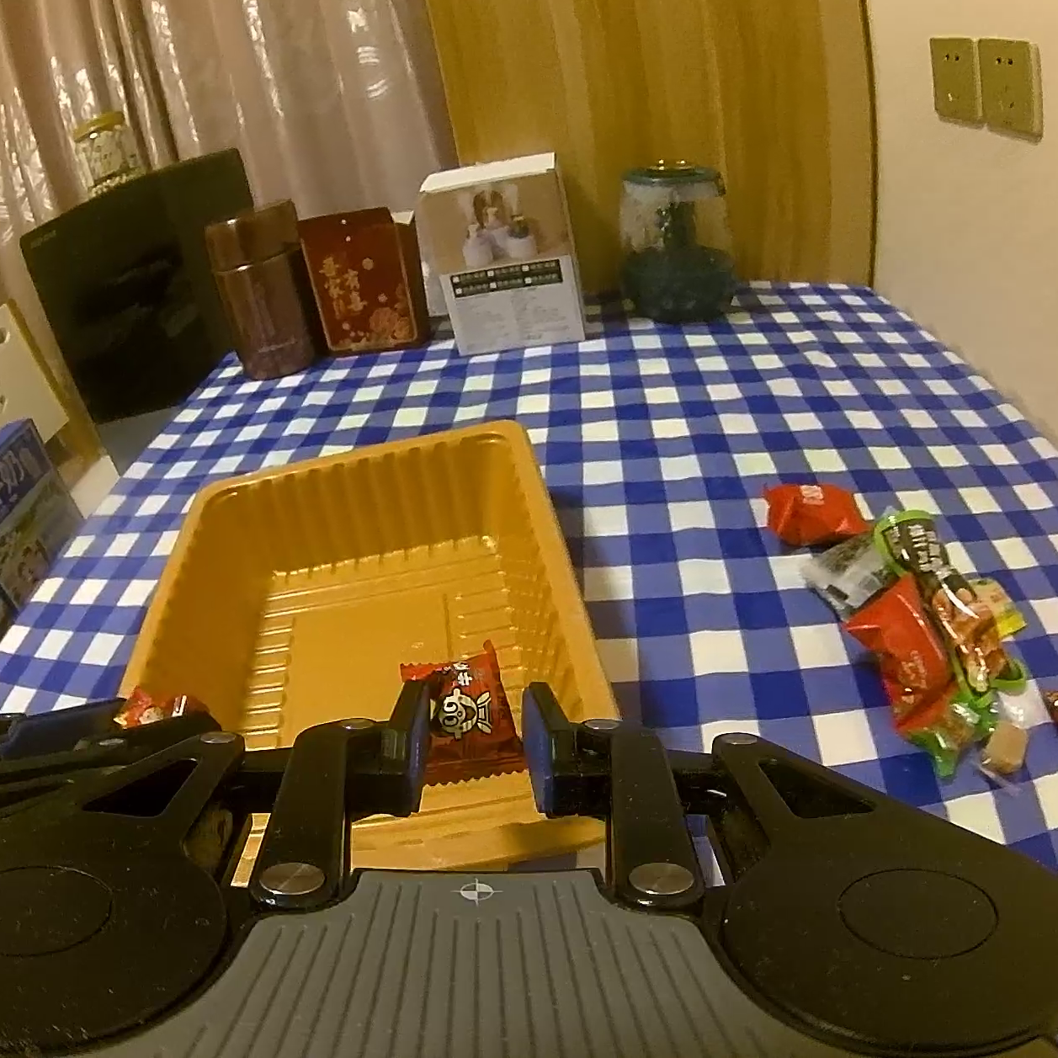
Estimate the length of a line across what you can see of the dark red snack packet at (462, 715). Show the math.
Actual size ≈ 2.8 cm
Edge pixels: (451, 663), (477, 778)
Size in pixels = √((477 − 451)² + (778 − 663)²) = 118 px
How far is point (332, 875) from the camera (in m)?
0.058
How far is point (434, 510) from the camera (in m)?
0.396
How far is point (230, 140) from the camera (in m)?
1.315
